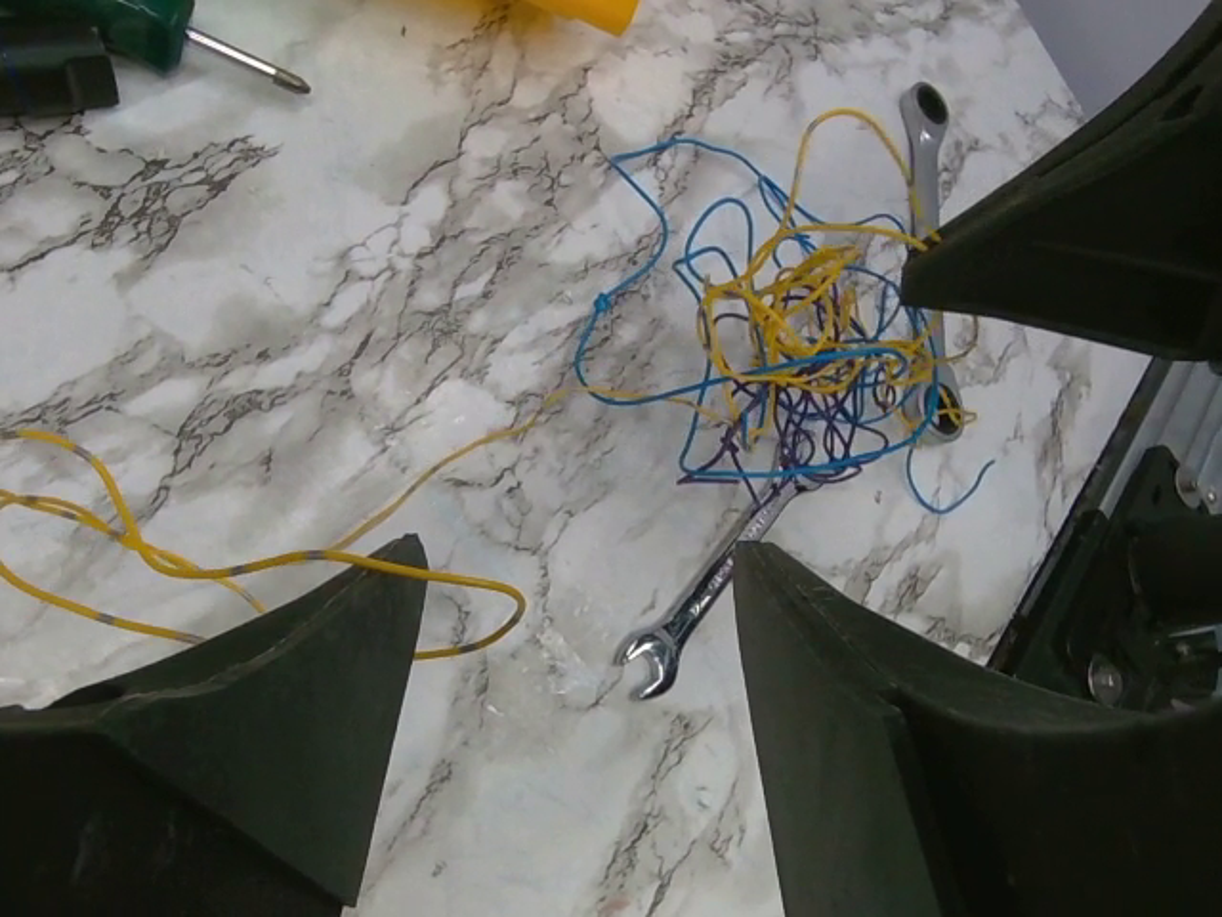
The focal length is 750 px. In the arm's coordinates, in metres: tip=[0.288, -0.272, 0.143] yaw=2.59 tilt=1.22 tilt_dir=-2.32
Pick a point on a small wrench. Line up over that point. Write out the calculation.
Small wrench: at (655, 644)
Where the gripper would land: (427, 617)
Error right in the picture ≈ 0.089 m
Error up in the picture ≈ -0.007 m
Picture right, in the arm's axes = (cos(yaw), sin(yaw)) = (cos(2.59), sin(2.59)) = (-0.852, 0.524)
Picture up, in the arm's axes = (-sin(yaw), cos(yaw)) = (-0.524, -0.852)
Move = error right * picture right + error up * picture up = 0.089 * (-0.852, 0.524) + (-0.007) * (-0.524, -0.852) = (-0.072, 0.053) m
New position = tip + move = (0.288, -0.272) + (-0.072, 0.053) = (0.216, -0.219) m
Length of the move = sqrt((-0.072)^2 + 0.053^2) = 0.089 m
Lined up before moving (within 0.02 m)? 0.089 >= 0.02, so no
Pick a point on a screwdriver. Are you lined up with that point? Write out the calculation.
Screwdriver: at (146, 37)
Where the gripper would land: (427, 617)
Error right in the picture ≈ -0.109 m
Error up in the picture ≈ 0.172 m
Picture right, in the arm's axes = (cos(yaw), sin(yaw)) = (cos(2.59), sin(2.59)) = (-0.852, 0.524)
Picture up, in the arm's axes = (-sin(yaw), cos(yaw)) = (-0.524, -0.852)
Move = error right * picture right + error up * picture up = -0.109 * (-0.852, 0.524) + 0.172 * (-0.524, -0.852) = (0.003, -0.204) m
New position = tip + move = (0.288, -0.272) + (0.003, -0.204) = (0.291, -0.476) m
Length of the move = sqrt(0.003^2 + (-0.204)^2) = 0.204 m
Lined up (within 0.02 m)? 0.204 >= 0.02, so no
